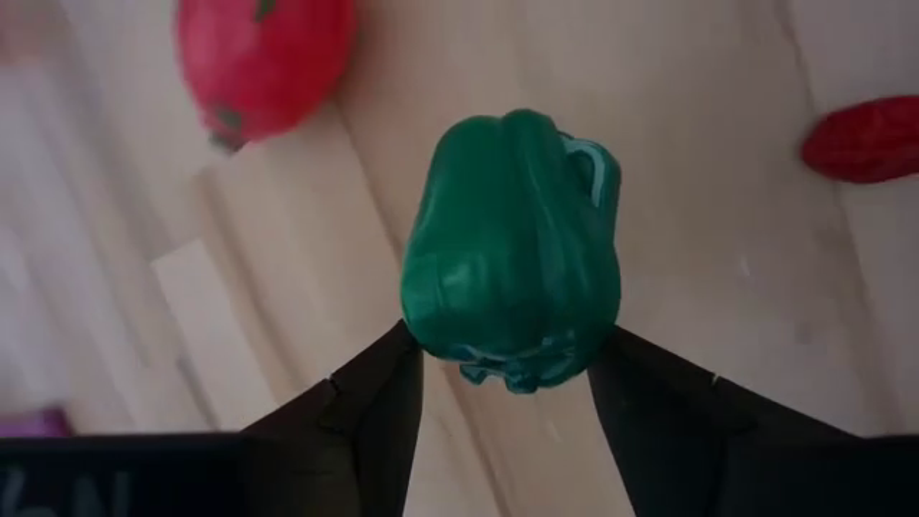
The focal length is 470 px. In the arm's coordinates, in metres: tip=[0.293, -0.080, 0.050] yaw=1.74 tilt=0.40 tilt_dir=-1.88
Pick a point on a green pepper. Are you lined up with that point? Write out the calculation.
Green pepper: at (511, 282)
Spot straight below the gripper: (505, 343)
Gap right in the picture ≈ 0.007 m
Gap up in the picture ≈ 0.020 m
Picture right, in the arm's axes = (cos(yaw), sin(yaw)) = (cos(1.74), sin(1.74)) = (-0.168, 0.986)
Picture up, in the arm's axes = (-sin(yaw), cos(yaw)) = (-0.986, -0.168)
Move = gap right × picture right + gap up × picture up = 0.007 × (-0.168, 0.986) + 0.020 × (-0.986, -0.168) = (-0.021, 0.004) m
New position = tip + move = (0.293, -0.080) + (-0.021, 0.004) = (0.272, -0.076) m
Distance to move = √((-0.021)² + 0.004²) = 0.021 m
Lined up (within 0.02 m)? 0.021 ≥ 0.02, so no
